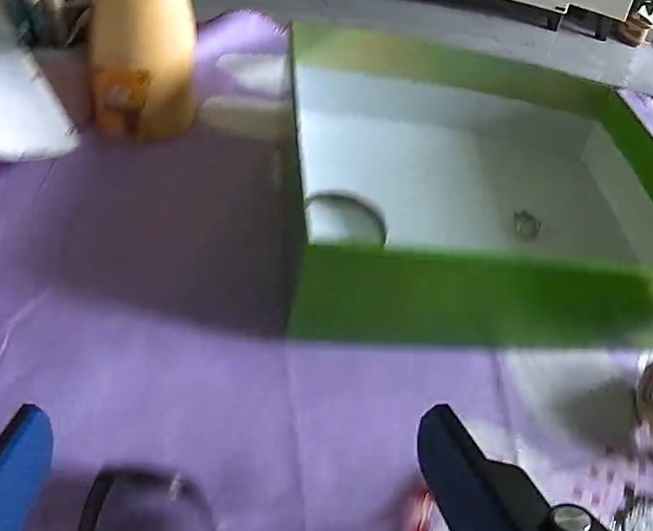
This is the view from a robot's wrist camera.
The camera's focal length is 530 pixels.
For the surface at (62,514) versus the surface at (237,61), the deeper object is the surface at (237,61).
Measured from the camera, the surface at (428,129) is 39.8 cm away.
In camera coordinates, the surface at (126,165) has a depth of 31.6 cm.
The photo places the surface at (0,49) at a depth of 27.2 cm.
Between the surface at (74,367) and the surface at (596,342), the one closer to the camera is the surface at (74,367).
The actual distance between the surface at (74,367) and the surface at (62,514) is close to 7.1 cm.
